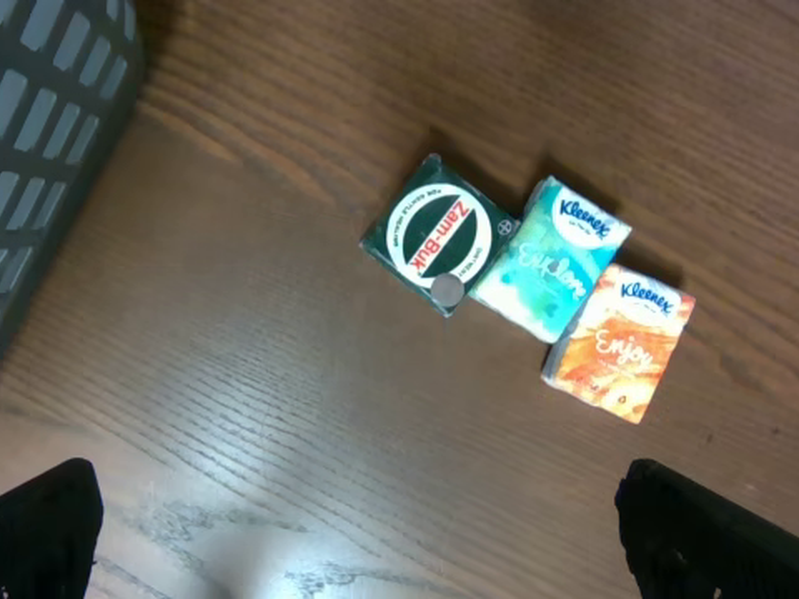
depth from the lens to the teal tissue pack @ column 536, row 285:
280 mm.
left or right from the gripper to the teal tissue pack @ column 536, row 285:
Right.
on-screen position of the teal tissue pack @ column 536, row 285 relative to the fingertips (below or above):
Above.
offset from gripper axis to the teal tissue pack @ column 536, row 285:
95 mm to the right, then 44 mm down.
